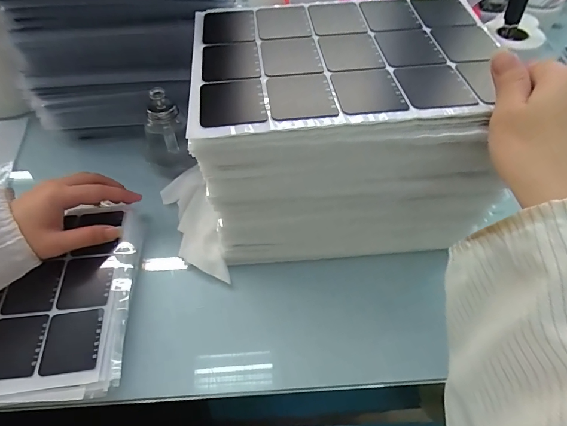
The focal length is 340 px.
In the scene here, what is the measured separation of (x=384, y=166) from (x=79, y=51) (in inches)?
15.02

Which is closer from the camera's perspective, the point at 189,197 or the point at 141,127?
the point at 189,197

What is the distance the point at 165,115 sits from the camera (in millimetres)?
402

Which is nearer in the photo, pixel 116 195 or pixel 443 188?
pixel 443 188

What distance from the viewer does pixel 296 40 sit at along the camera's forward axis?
0.315m

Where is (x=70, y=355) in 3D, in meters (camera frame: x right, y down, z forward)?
(-0.189, 0.126, 0.292)

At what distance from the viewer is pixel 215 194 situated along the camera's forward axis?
28.8cm

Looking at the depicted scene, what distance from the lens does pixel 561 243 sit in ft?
0.595

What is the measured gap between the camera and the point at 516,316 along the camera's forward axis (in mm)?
195

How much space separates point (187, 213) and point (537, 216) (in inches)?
13.11

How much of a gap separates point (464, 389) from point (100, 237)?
34.6 cm

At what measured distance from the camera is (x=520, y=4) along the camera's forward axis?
48.9 cm

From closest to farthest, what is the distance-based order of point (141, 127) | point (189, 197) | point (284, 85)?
point (284, 85) → point (189, 197) → point (141, 127)

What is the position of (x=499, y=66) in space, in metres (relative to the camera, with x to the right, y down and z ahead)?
(0.151, -0.102, 0.251)

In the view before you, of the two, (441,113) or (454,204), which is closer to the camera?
(441,113)

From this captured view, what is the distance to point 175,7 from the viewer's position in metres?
0.384

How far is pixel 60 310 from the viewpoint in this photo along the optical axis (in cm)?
31.8

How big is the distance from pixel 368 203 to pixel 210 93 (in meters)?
0.169

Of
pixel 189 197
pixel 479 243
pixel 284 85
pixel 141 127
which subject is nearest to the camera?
pixel 479 243

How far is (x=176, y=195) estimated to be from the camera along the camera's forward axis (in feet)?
1.407

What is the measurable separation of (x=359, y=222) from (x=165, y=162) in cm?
27.0

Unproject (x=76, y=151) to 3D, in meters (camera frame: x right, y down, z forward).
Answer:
(-0.309, -0.092, 0.501)

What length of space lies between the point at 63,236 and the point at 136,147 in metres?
0.201
